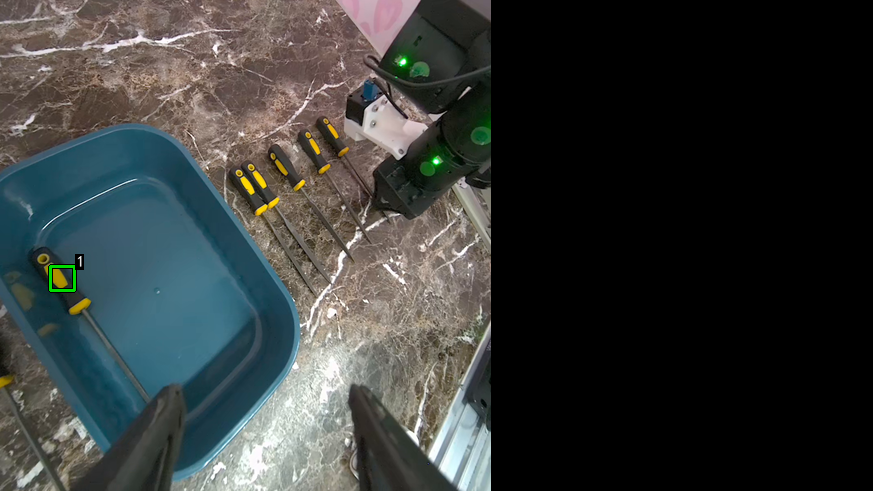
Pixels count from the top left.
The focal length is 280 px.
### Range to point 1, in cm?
23.4 cm

